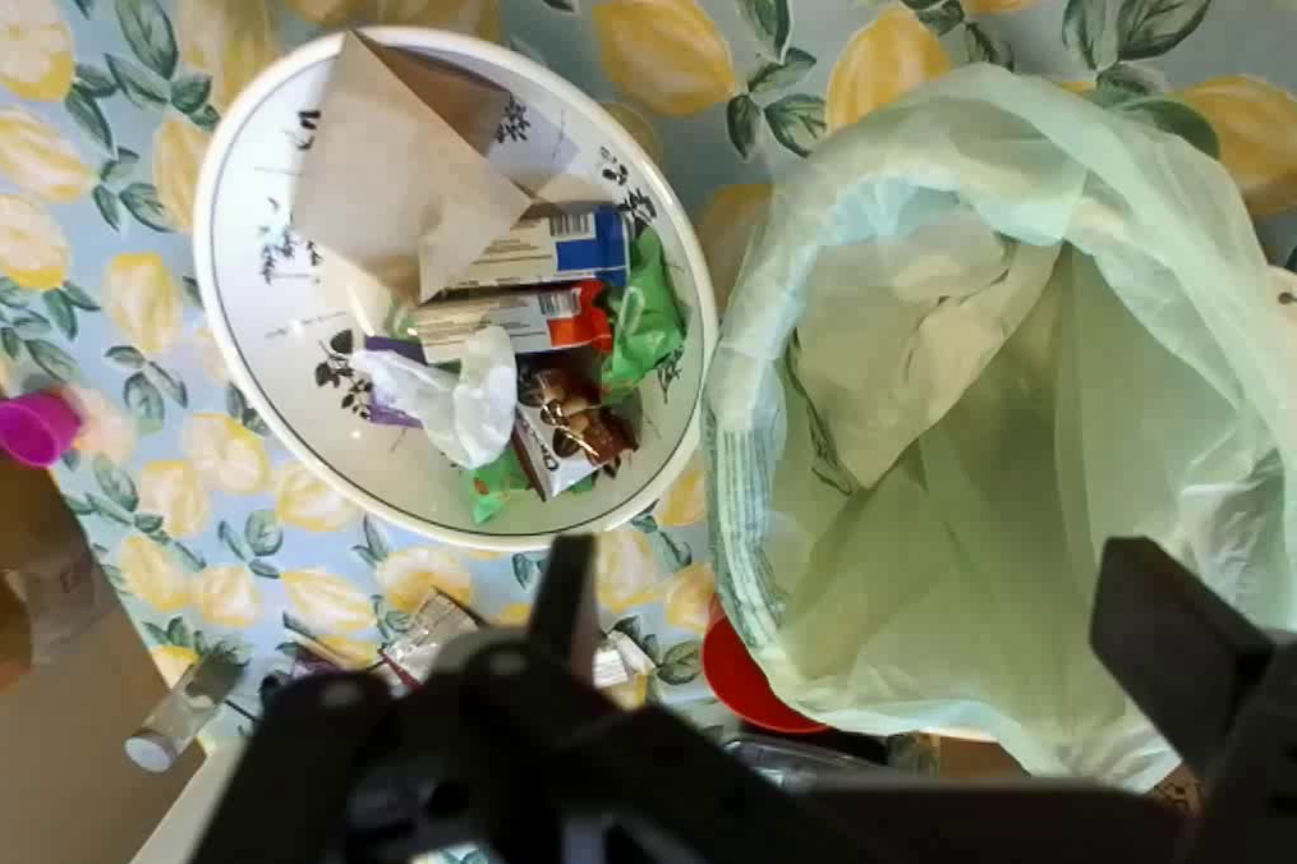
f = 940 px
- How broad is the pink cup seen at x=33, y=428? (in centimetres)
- The pink cup seen at x=33, y=428 has a width of 6.5 centimetres.
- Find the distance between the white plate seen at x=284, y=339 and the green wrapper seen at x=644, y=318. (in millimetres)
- The actual distance between the white plate seen at x=284, y=339 and the green wrapper seen at x=644, y=318 is close to 255 millimetres.
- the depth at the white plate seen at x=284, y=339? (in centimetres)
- Relative to the camera, the white plate seen at x=284, y=339 sits at a depth of 62.7 centimetres.
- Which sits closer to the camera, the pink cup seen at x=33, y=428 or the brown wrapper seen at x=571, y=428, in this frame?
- Between the pink cup seen at x=33, y=428 and the brown wrapper seen at x=571, y=428, the one closer to the camera is the brown wrapper.
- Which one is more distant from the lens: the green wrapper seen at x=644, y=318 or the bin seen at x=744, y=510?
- Of the two, the green wrapper seen at x=644, y=318 and the bin seen at x=744, y=510, the farther is the green wrapper.
